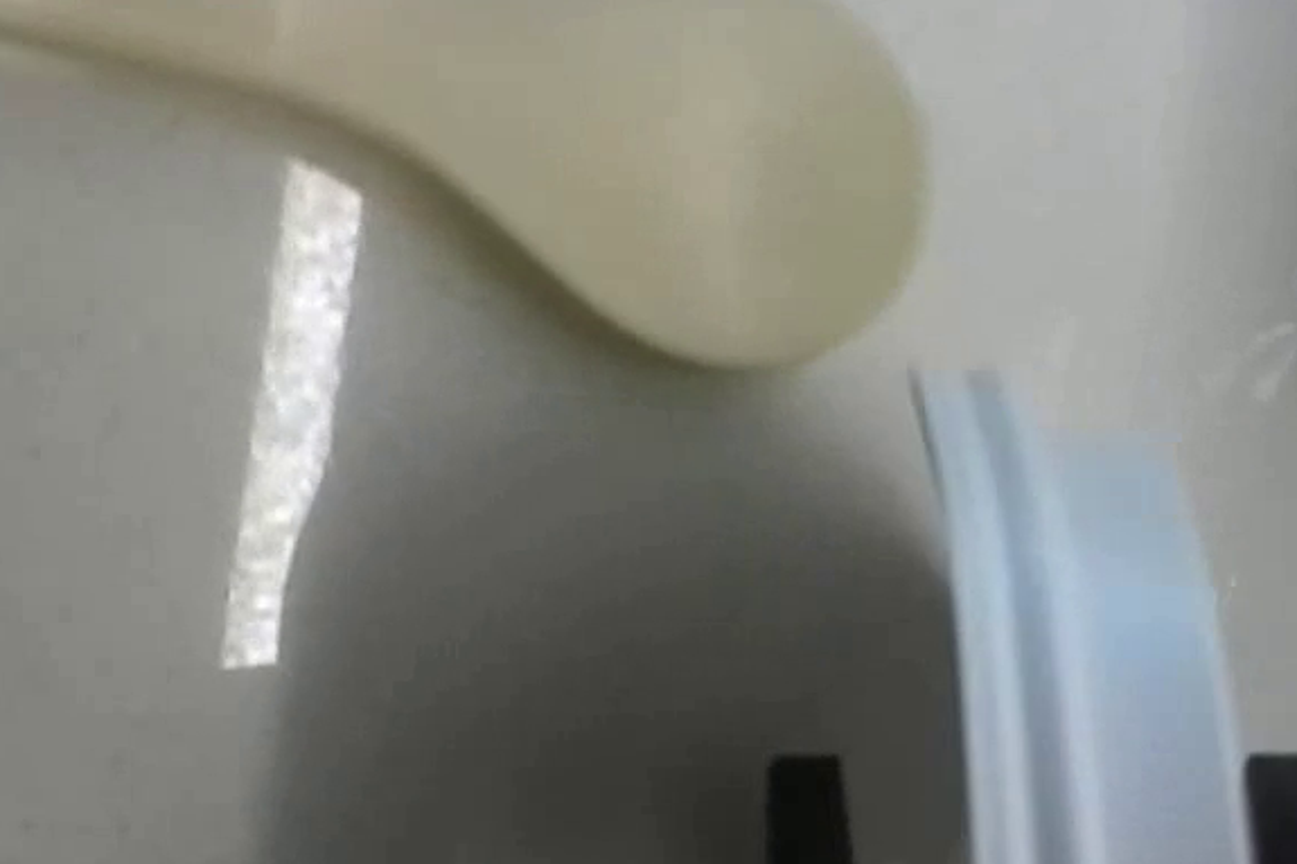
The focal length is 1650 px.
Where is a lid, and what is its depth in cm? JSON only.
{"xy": [1115, 777], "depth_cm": 14.5}
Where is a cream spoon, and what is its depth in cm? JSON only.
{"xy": [713, 147], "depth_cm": 14.8}
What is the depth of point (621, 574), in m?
0.160
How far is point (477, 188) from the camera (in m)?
0.138
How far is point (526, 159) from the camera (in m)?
0.140
